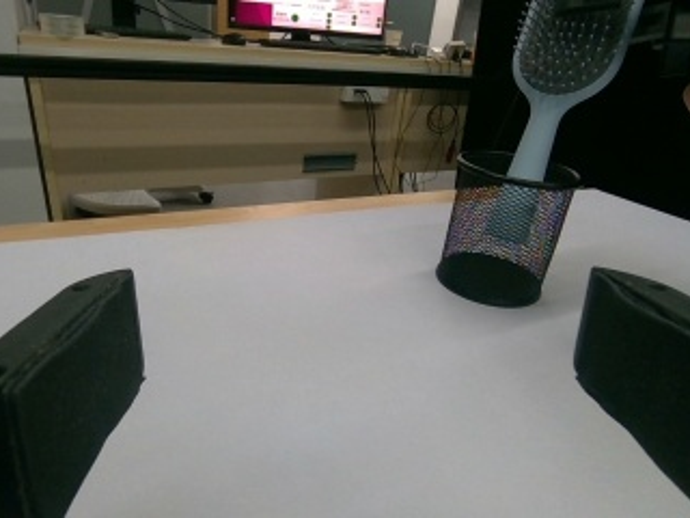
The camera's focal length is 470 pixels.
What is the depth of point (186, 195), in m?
2.21
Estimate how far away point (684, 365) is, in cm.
7.1
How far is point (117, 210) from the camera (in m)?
1.85
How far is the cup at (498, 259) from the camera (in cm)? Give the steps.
True span ≈ 9.3 cm
Edges: (488, 302), (517, 180)
Apparent span = √((517 - 488)² + (302 - 180)²) = 125 px
Distance = focal length × true span / apparent span = 470 × 9.3 / 125 = 35.0 cm
